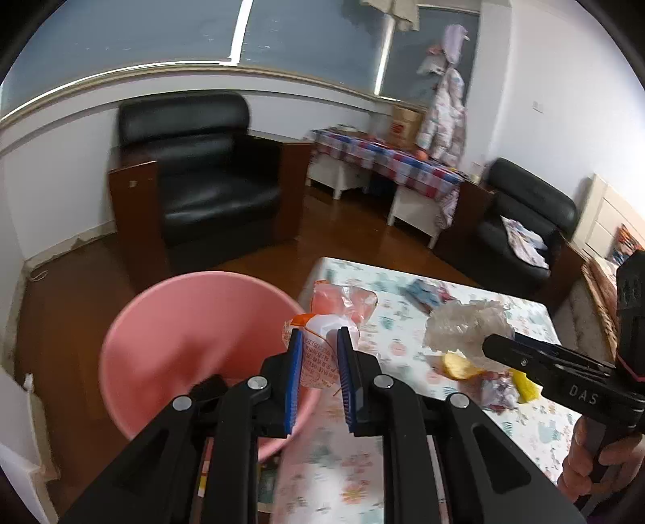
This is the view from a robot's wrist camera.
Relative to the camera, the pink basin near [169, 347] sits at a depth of 280mm.
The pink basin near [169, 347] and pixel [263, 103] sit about 1757mm from each other.
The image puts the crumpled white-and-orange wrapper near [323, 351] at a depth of 126mm.
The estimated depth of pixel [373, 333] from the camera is 305mm.
